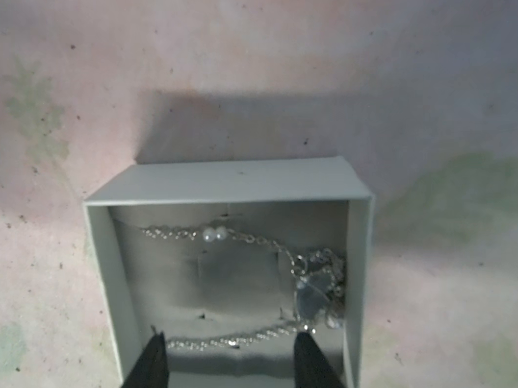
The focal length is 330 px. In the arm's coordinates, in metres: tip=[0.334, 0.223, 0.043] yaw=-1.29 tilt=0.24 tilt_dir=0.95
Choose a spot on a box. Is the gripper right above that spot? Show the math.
Box: pixel (187, 288)
Going straight down, the gripper lands at: (236, 285)
Error right in the picture ≈ -0.019 m
Error up in the picture ≈ -0.003 m
Picture right, in the arm's axes = (cos(yaw), sin(yaw)) = (cos(-1.29), sin(-1.29)) = (0.277, -0.961)
Picture up, in the arm's axes = (-sin(yaw), cos(yaw)) = (0.961, 0.277)
Move = error right × picture right + error up × picture up = -0.019 × (0.277, -0.961) + (-0.003) × (0.961, 0.277) = (-0.008, 0.017) m
Goal = tip + move = (0.334, 0.223) + (-0.008, 0.017) = (0.326, 0.240) m
Length of the move = √((-0.008)² + 0.017²) = 0.019 m
Lined up (within 0.02 m)? 0.019 < 0.02, so yes
